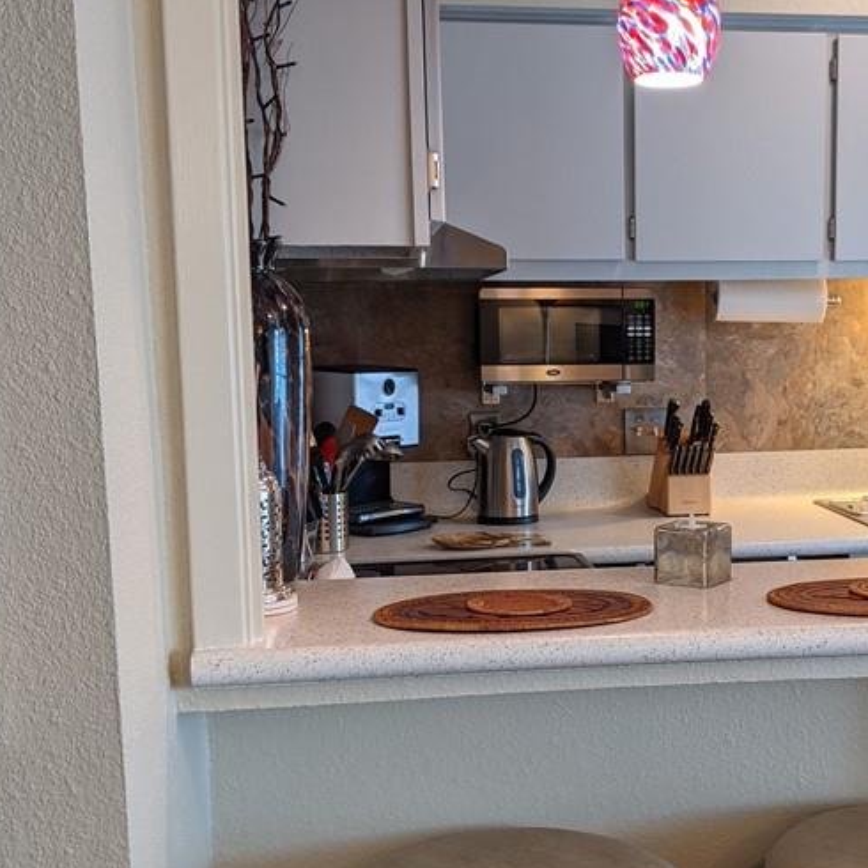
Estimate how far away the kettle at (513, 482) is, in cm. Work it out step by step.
Edge pixels: (510, 425), (510, 526)
True size ≈ 23.1 cm
Size in pixels = 526 - 425 = 101 px
Focal length ≈ 1410 px
Distance from the camera = focal length × true size / size in pixels = 1410 × 23.1 / 101 = 322.5 cm
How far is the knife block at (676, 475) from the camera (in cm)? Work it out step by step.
Edge pixels: (681, 444), (680, 518)
True size ≈ 17.9 cm
Size in pixels = √((681 - 680)² + (518 - 444)²) = 74 px
Distance from the camera = focal length × true size / size in pixels = 1410 × 17.9 / 74 = 341.1 cm
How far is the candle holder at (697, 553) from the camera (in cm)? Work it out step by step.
Edge pixels: (653, 553), (732, 553)
True size ≈ 9.8 cm
Size in pixels = 732 - 653 = 79 px
Distance from the camera = focal length × true size / size in pixels = 1410 × 9.8 / 79 = 174.9 cm
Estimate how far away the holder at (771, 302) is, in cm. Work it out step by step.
Edge pixels: (714, 302), (829, 302)
True size ≈ 27.7 cm
Size in pixels = 829 - 714 = 115 px
Distance from the camera = focal length × true size / size in pixels = 1410 × 27.7 / 115 = 339.6 cm
